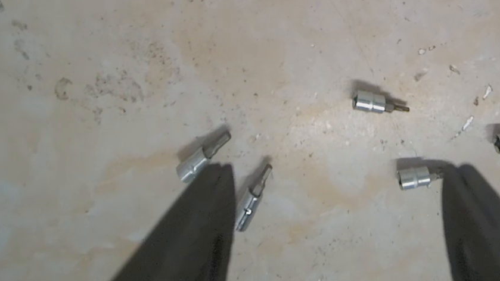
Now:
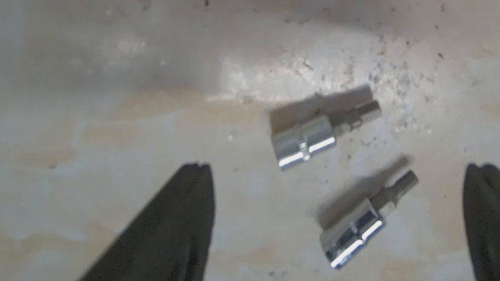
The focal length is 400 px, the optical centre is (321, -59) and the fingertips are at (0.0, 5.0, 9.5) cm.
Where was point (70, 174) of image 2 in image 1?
[95, 213]
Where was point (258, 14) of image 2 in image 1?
[150, 107]
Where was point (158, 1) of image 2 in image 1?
[103, 118]
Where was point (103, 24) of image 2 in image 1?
[84, 136]
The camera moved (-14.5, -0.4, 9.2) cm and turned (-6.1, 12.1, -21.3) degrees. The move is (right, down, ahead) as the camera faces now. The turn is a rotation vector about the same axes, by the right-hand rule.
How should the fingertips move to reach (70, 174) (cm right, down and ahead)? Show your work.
Match in image 1: (95, 213)
Lens distortion: small
Corrected for the turn = (95, 213) rotated by (6.1, -12.1, 21.3) degrees = (-107, 72)
Shift in x = -107 - 70 = -177 px
Pixels from centre = -107 - 321 = -428 px
Depth = (focal length * move right - pixels from centre * move ahead) / shift = (400 * (-14.5) - (-428) * 9.2) / (-177) = (-5800 - (-3937.6)) / (-177) = -1862.4 / (-177) = 10.5 cm
Right of the camera ≈ -6.6 cm
Down from the camera ≈ 5.7 cm
From the fingertips = (right, down, depth) - fingertips = (-6.6, 5.7, 10.5) - (0.0, 5.0, 9.5) = (-6.6, 0.7, 1.0) cm
Between the fingers? no
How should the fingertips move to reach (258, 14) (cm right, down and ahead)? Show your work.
Match in image 1: (150, 107)
Lens distortion: small
Corrected for the turn = (150, 107) rotated by (6.1, -12.1, 21.3) degrees = (-1, -18)
Shift in x = -1 - 258 = -259 px
Pixels from centre = -1 - 321 = -322 px
Depth = (focal length * move right - pixels from centre * move ahead) / shift = (400 * (-14.5) - (-322) * 9.2) / (-259) = (-5800 - (-2962.4)) / (-259) = -2837.6 / (-259) = 11.0 cm
Right of the camera = (x - centre x) * depth / focal length = (258 - 321) * 11.0 / 400 = -1.7 cm
Down from the camera = (y - centre y) * depth / focal length = (14 - (-59)) * 11.0 / 400 = 2.0 cm
From the fingertips = (right, down, depth) - fingertips = (-1.7, 2.0, 11.0) - (0.0, 5.0, 9.5) = (-1.7, -3.0, 1.5) cm
Between the fingers? no
